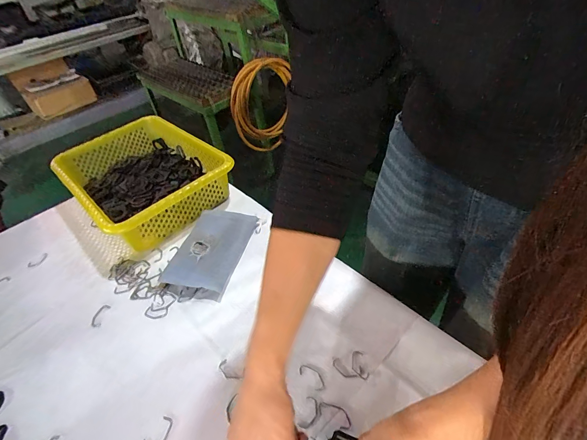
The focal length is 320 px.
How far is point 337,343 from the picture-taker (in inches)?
16.75

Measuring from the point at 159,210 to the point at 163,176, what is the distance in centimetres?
19.4

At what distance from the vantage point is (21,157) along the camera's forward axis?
5.146ft

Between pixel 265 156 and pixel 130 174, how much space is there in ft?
3.007

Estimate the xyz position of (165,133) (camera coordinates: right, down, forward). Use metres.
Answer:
(-0.316, -0.214, 0.793)

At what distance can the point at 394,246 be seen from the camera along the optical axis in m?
0.508

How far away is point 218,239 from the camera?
543 millimetres

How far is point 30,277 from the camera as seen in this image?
559 millimetres

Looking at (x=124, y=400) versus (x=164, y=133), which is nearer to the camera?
(x=124, y=400)

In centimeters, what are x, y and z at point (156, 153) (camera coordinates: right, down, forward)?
(-33.2, -16.1, 77.8)

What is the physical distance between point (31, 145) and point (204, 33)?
1155 millimetres

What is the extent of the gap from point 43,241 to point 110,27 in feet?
7.118

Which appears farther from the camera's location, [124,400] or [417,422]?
[124,400]

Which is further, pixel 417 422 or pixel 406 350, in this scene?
pixel 406 350

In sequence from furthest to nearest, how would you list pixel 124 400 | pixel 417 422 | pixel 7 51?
pixel 7 51 → pixel 124 400 → pixel 417 422

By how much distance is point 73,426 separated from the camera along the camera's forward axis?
385 mm

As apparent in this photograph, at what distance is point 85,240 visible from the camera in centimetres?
62.3

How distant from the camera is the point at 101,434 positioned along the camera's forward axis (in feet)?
1.238

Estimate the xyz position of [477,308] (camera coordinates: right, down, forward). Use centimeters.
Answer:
(25.1, 12.1, 43.8)

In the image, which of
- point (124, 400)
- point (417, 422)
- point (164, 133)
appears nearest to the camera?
point (417, 422)

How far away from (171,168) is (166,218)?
0.640 ft

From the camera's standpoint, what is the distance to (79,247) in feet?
1.997

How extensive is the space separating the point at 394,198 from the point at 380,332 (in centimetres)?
18.9
